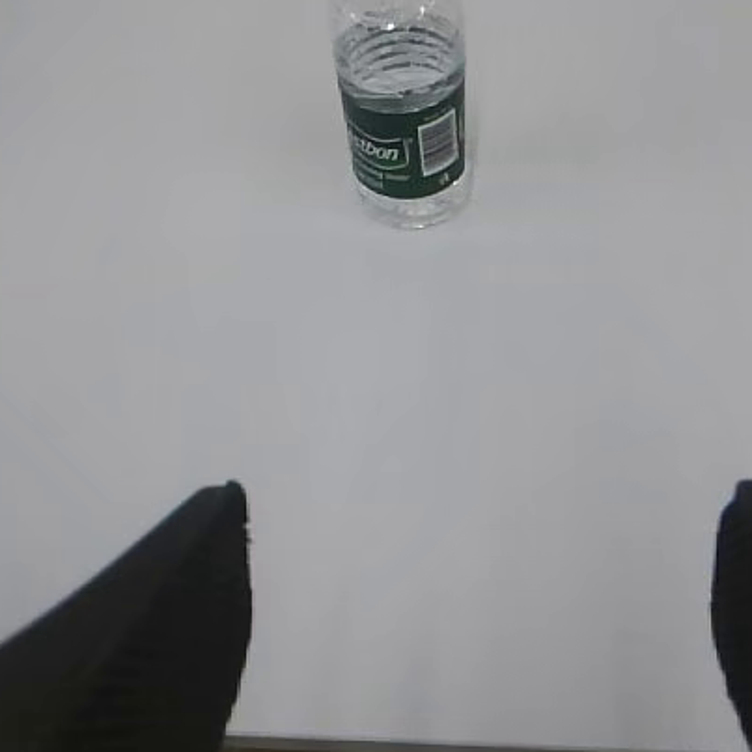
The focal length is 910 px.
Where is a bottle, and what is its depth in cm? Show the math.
Pixel: (400, 77)
Endpoints: (334, 68), (464, 64)
Size in the image = √((464 - 334)² + (68 - 64)²) = 130 px
True size ≈ 5.7 cm
Depth = focal length · true size / size in the image = 910 · 5.7 / 130 = 39.9 cm
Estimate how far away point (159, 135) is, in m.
0.509
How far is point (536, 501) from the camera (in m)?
0.370
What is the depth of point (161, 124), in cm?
51.6
